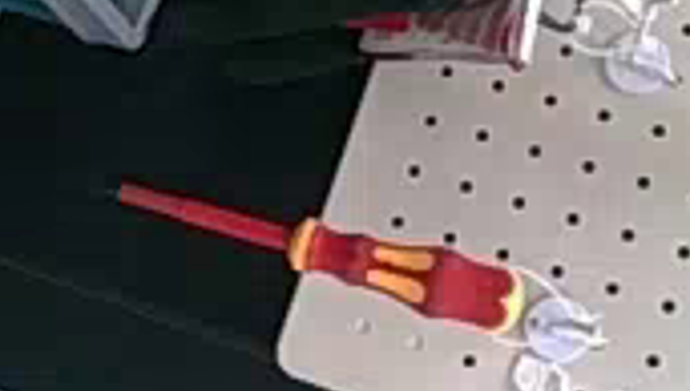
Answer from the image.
Input: Estimate how far the spot at pixel 10,179 lies from the spot at pixel 619,243 in the physical scene. Answer in a sentence.
Output: They're about 36.7 centimeters apart.
Input: Find the screwdriver. Give the pixel, then the depth in cm. It may not be in the frame, in which case answer N/A.
Output: 413,276, 37.0 centimeters
Input: Tell me the distance from the viewpoint to the spot at pixel 474,332. Answer in a sentence.
Output: It's about 45.6 centimeters away.
